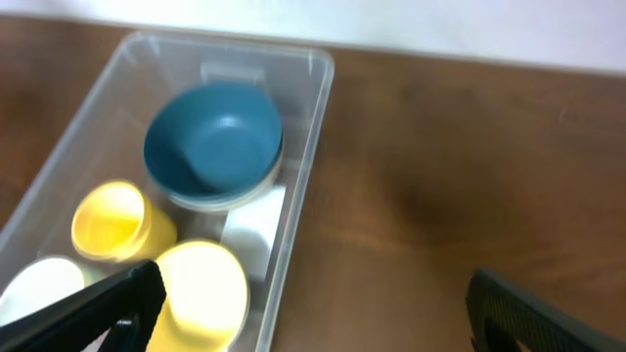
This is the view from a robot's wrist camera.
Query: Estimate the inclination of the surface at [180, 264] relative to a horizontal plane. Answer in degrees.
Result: around 62 deg
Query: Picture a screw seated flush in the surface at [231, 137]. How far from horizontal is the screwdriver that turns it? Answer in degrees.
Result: around 77 deg
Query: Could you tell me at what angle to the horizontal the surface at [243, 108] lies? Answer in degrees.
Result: around 69 deg
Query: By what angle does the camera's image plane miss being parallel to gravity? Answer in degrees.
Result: around 64 deg
